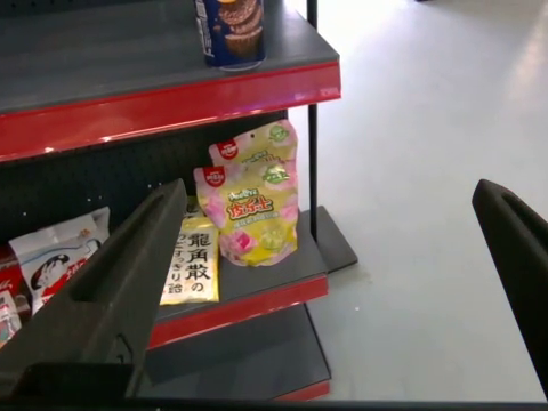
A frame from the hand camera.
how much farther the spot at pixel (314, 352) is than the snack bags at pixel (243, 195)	36 cm
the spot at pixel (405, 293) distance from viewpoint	123 cm
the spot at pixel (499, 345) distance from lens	110 cm
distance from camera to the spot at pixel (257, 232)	68 cm
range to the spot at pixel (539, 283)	8 cm
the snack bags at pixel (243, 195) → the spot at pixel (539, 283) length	57 cm
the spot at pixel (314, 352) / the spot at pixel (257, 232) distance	50 cm
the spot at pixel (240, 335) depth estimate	105 cm
